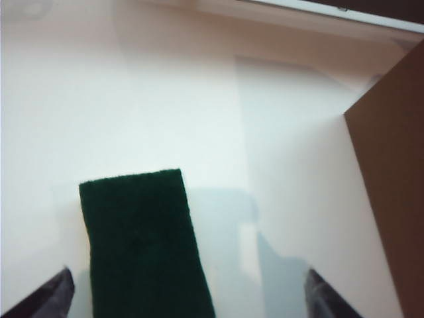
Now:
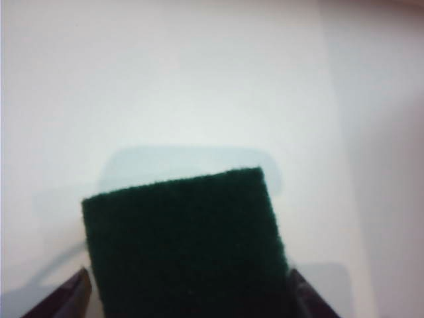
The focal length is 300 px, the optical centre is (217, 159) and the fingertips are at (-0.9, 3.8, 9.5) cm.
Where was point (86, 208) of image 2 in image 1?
[81, 188]
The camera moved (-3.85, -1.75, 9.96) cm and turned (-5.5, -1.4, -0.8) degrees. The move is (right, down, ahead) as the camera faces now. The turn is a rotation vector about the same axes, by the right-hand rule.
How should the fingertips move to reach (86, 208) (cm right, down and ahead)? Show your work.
Match in image 1: (81, 188)
Lens distortion: small
With the camera's turn undone = (81, 188) rotated by (5.5, 1.4, 0.8) degrees = (90, 157)
Disparity in y = 157 - 208 = -51 px
Pixels from centre = 157 - 159 = -2 px
Depth = (focal length × move down - pixels from centre × move ahead) / disparity = (300 × (-1.75) - (-2) × 9.96) / (-51) = (-525 - (-19.92)) / (-51) = -505.08 / (-51) = 9.9 cm
Right of the camera = (x - centre x) × depth / focal length = (86 - 217) × 9.9 / 300 = -4.3 cm
Down from the camera = (y - centre y) × depth / focal length = (208 - 159) × 9.9 / 300 = 1.6 cm
From the fingertips = (right, down, depth) - fingertips = (-4.3, 1.6, 9.9) - (-0.9, 3.8, 9.5) = (-3.4, -2.2, 0.4) cm
Between the fingers? maybe
